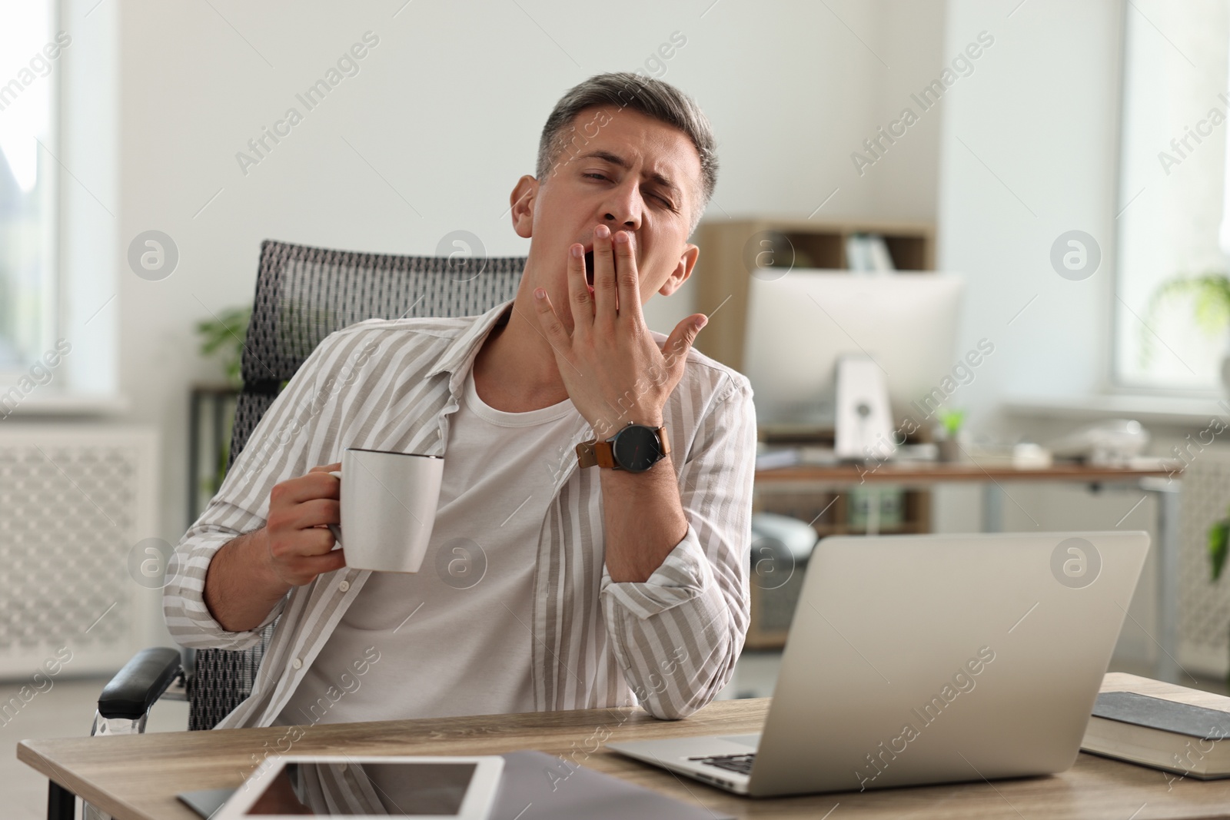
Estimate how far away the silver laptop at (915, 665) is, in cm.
83.1
